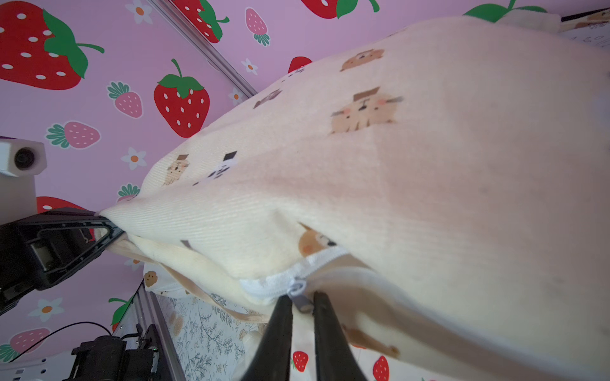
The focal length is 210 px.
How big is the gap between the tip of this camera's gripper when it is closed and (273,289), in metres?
0.016

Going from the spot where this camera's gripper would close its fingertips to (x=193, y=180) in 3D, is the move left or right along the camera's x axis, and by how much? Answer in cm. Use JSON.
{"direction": "left", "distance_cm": 9.0}

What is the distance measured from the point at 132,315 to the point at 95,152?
1.522 feet

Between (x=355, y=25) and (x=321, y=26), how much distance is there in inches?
3.52

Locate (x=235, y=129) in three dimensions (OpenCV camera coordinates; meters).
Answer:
(-0.064, -0.053, 0.208)

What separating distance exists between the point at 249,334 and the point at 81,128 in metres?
0.646

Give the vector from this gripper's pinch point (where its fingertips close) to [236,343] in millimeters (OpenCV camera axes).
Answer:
(-118, 211, 291)

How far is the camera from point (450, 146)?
0.075 m

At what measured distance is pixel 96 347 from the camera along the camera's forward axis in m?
0.422

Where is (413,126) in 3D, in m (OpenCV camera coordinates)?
(0.046, -0.024, 0.087)

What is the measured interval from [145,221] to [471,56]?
0.734ft

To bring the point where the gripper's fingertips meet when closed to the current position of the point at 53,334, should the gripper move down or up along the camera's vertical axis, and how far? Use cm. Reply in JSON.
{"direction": "down", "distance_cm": 32.0}

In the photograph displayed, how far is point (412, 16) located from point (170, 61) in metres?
0.691

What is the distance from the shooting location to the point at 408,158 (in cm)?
7.8

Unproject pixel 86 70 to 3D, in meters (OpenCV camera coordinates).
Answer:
(-0.560, -0.288, 0.556)

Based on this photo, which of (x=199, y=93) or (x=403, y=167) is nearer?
(x=403, y=167)

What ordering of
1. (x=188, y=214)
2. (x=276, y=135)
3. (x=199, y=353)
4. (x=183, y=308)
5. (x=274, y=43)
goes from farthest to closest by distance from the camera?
(x=274, y=43) → (x=183, y=308) → (x=199, y=353) → (x=276, y=135) → (x=188, y=214)

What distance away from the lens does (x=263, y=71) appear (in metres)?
0.734

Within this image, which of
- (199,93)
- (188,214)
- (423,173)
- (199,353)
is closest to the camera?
(423,173)

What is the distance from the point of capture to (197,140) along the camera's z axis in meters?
0.236

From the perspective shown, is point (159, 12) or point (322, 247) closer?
point (322, 247)

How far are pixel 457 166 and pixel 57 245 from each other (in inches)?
12.36

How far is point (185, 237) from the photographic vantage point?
5.04 inches

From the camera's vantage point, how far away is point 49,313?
0.571 m

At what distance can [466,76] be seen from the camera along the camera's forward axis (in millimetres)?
93

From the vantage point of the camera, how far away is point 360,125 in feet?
0.341

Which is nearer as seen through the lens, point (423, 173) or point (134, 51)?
point (423, 173)
